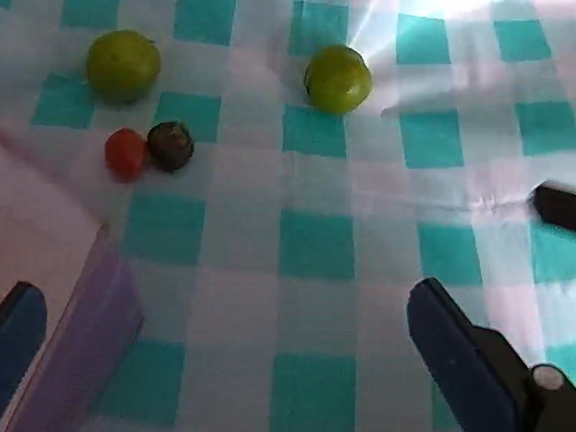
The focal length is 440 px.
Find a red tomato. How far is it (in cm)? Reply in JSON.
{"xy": [125, 153], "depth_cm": 32.6}
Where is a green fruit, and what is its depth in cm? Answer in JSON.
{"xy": [123, 65], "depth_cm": 35.7}
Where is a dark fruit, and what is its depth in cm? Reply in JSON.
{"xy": [171, 144], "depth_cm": 33.7}
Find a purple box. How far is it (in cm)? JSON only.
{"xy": [87, 336], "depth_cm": 19.0}
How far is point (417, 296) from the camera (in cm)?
10.4
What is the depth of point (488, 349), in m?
0.07
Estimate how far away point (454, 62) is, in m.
0.39
